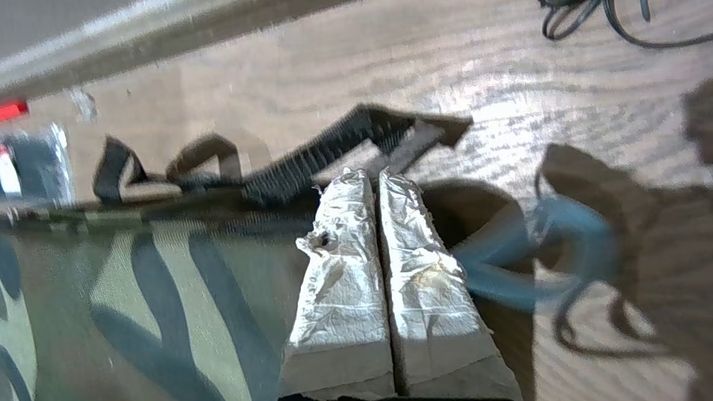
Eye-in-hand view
### is the spot at (215,290) closer than 0.3 metres to the camera
yes

### Now find how far the spot at (505,108) is from the spot at (630,302).
0.136 metres

### Is the spot at (124,120) more distant from the camera than 0.23 metres?
yes

### Could you estimate how far the spot at (505,108) is from the camera?
0.287 metres

